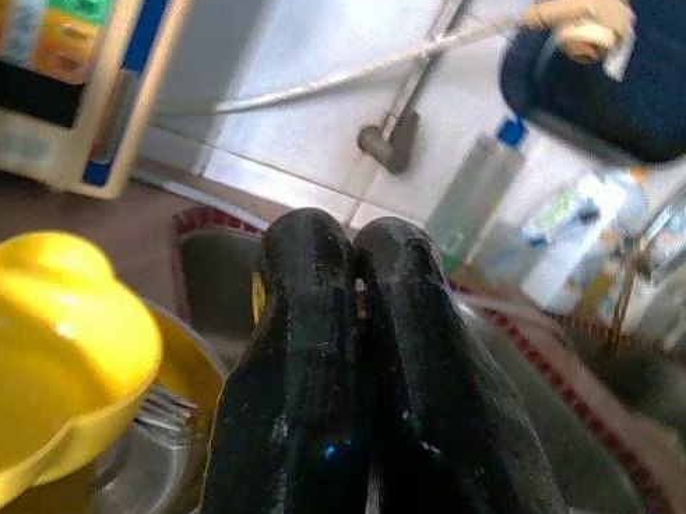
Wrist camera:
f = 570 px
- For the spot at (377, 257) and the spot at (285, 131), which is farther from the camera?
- the spot at (285, 131)
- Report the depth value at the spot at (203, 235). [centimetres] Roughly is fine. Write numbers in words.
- fifty-one centimetres
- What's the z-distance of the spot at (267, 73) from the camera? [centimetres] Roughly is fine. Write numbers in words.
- fifty-five centimetres
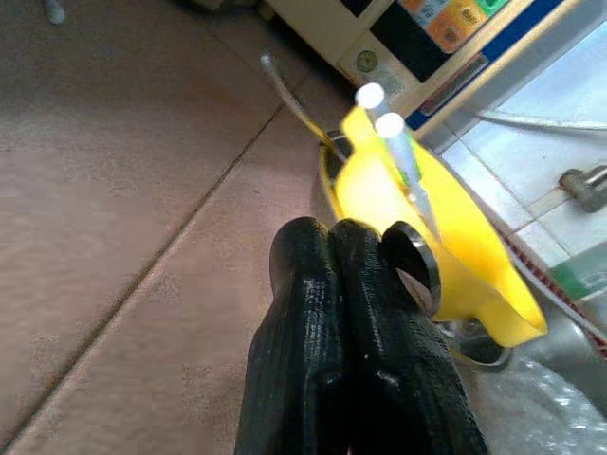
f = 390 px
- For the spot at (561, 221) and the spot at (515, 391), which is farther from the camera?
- the spot at (561, 221)
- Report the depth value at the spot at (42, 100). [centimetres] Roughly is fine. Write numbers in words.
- fourteen centimetres
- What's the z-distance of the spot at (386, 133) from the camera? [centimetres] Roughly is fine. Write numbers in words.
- ten centimetres
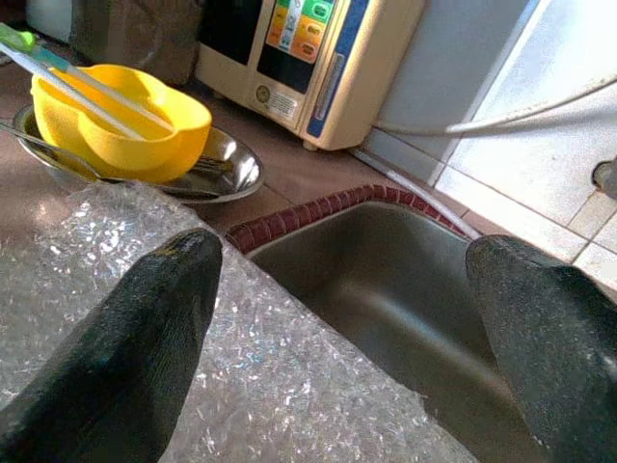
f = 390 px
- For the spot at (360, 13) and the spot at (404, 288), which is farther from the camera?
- the spot at (404, 288)
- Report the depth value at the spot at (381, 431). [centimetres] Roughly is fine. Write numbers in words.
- fourteen centimetres
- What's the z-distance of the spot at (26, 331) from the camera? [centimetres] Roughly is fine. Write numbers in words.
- thirteen centimetres
